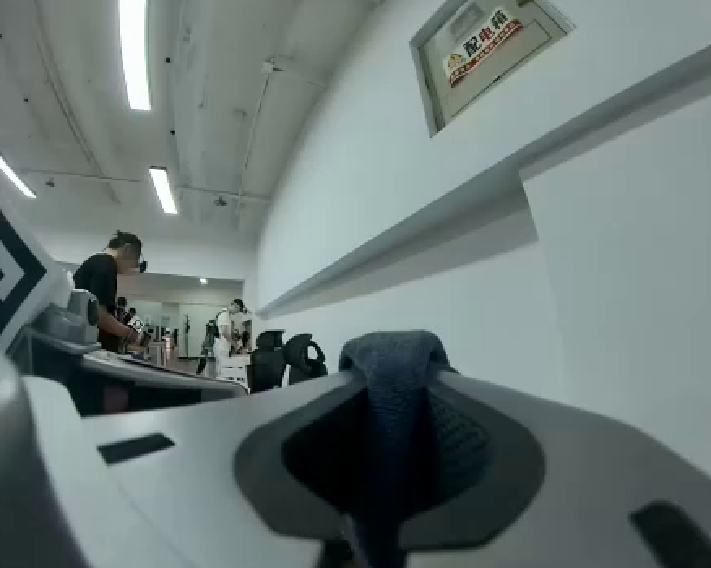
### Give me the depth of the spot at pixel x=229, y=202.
About 3.53 m.

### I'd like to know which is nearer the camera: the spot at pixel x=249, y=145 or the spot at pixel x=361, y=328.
The spot at pixel x=361, y=328.

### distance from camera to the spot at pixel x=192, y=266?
About 4.15 m.

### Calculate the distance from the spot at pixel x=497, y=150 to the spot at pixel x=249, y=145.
About 2.75 m.

